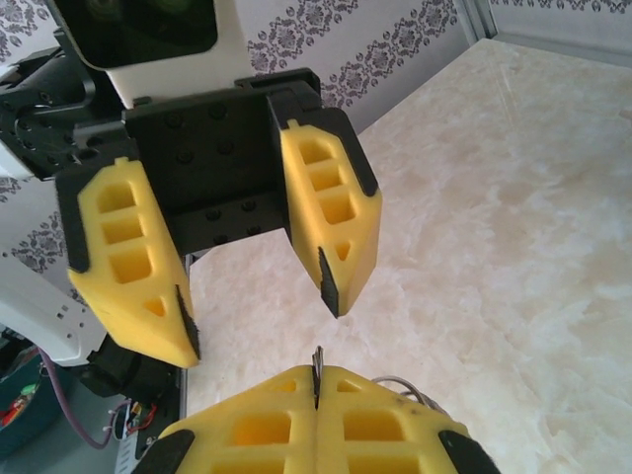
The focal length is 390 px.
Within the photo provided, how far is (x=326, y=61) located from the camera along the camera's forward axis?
2.281ft

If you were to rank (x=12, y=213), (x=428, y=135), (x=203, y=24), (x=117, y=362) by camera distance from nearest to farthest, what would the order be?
(x=203, y=24), (x=117, y=362), (x=428, y=135), (x=12, y=213)

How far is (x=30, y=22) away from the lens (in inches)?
22.24

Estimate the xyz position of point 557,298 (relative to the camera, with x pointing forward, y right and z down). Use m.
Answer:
(0.339, 0.213, 0.051)

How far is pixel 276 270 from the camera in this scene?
2.007ft

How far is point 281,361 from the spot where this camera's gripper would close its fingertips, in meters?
0.41

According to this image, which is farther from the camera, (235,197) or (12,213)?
(12,213)

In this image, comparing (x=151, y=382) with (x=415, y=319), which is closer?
(x=415, y=319)

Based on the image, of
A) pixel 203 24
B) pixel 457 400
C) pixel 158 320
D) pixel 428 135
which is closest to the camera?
pixel 158 320

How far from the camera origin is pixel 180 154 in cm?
15.0

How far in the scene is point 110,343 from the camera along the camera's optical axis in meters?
0.51

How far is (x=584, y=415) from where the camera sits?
278mm

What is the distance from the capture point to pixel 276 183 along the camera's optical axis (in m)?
0.18

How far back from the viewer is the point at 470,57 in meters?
0.67

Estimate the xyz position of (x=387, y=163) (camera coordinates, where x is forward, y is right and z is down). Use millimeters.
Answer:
(619, 113, -124)

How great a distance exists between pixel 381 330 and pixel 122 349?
34.8cm

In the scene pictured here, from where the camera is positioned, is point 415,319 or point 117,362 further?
point 117,362

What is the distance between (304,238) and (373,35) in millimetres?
669

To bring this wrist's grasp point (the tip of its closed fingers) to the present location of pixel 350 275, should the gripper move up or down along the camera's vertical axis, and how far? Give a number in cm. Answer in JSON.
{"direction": "up", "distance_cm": 2.5}

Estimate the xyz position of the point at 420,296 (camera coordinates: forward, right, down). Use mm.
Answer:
(425, 114, 61)

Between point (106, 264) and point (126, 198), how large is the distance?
2.6cm

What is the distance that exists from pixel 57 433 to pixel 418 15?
0.99m

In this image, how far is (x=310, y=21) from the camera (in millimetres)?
654

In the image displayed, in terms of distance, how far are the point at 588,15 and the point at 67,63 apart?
610mm

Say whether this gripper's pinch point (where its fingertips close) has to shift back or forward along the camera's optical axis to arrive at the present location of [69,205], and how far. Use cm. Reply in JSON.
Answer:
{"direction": "forward", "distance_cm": 2.0}

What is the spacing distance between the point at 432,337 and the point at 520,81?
405 millimetres

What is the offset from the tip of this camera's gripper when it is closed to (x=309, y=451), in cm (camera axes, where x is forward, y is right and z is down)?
(-3.4, -0.2, -0.3)
